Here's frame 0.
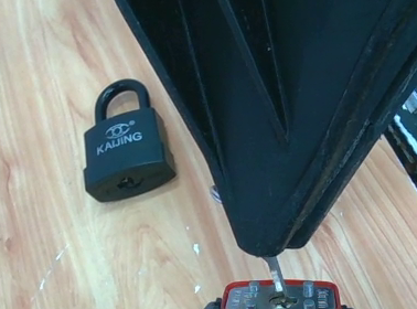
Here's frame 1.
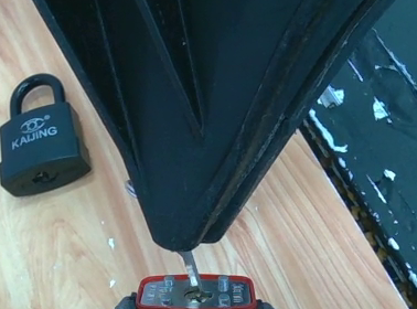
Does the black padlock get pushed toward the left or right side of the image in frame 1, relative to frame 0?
left
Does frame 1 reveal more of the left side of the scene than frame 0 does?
no
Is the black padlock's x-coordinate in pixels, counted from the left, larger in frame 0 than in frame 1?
yes
